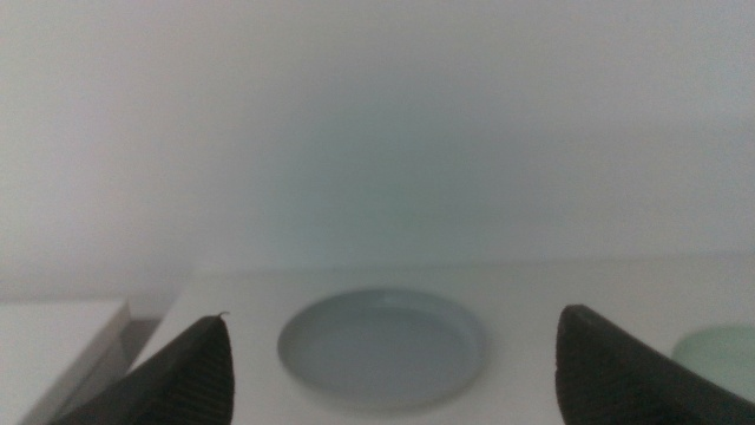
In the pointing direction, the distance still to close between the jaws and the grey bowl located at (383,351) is 300 mm.
